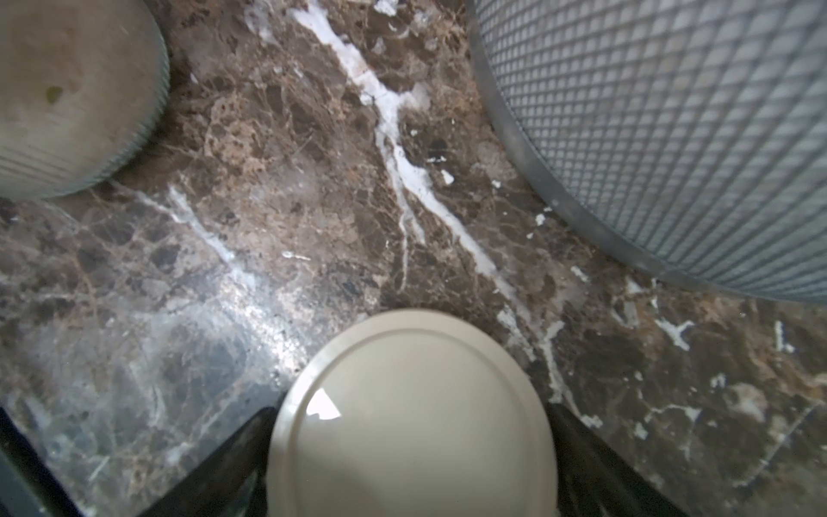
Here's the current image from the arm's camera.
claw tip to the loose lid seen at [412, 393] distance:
1.6 centimeters
